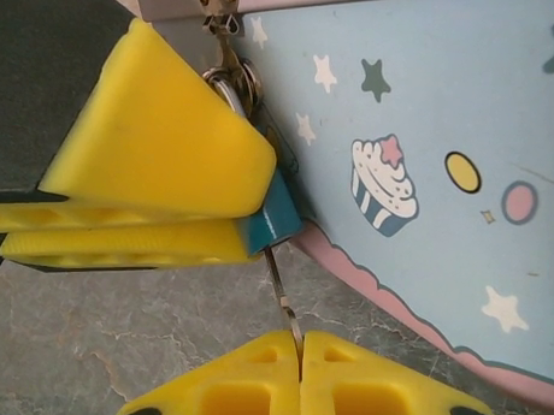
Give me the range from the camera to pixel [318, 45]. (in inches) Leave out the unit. 3.1
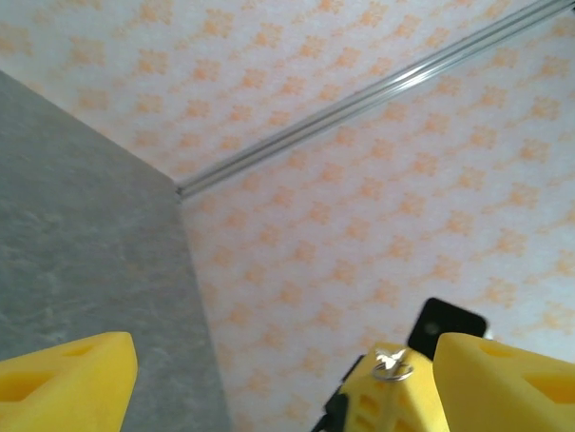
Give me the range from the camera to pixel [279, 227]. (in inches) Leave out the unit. 33.3
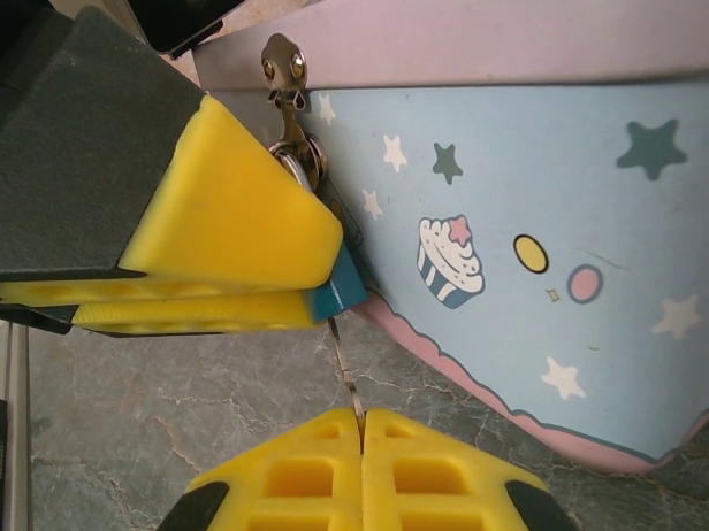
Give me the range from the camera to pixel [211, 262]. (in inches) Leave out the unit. 3.2
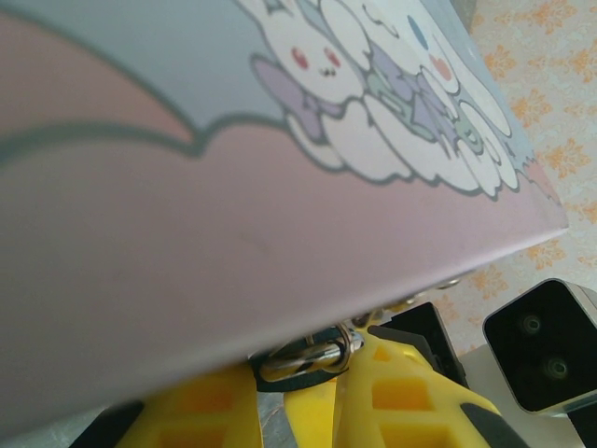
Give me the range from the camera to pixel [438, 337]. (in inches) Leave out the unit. 7.3
